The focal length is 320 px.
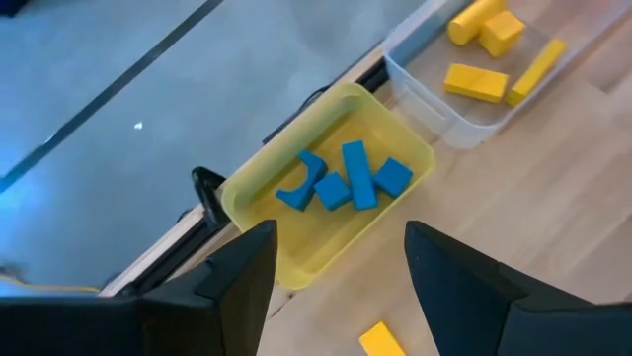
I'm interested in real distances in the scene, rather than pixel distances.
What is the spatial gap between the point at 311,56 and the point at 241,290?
148.5cm

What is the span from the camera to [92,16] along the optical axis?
5.803 feet

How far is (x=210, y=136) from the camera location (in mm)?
1424

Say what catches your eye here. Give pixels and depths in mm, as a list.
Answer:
- yellow bin (296, 238): 361 mm

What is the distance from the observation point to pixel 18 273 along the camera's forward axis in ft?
4.754

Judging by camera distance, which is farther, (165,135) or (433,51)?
(165,135)

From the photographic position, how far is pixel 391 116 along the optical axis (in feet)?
1.016

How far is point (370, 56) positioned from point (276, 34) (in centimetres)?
126.9

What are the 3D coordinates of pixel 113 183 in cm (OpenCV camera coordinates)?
(-94.5, 1.1, 146.3)

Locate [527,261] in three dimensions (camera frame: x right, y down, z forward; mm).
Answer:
(205, 79, 310)

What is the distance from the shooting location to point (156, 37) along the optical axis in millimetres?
1642

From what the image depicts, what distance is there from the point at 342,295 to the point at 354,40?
1.320 metres

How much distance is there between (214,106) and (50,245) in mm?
986

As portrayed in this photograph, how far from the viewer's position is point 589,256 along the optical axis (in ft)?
0.989

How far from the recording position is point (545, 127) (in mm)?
340

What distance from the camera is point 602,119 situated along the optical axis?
0.331 meters

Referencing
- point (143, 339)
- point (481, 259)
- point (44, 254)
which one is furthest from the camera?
point (44, 254)

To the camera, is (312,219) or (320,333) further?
(312,219)
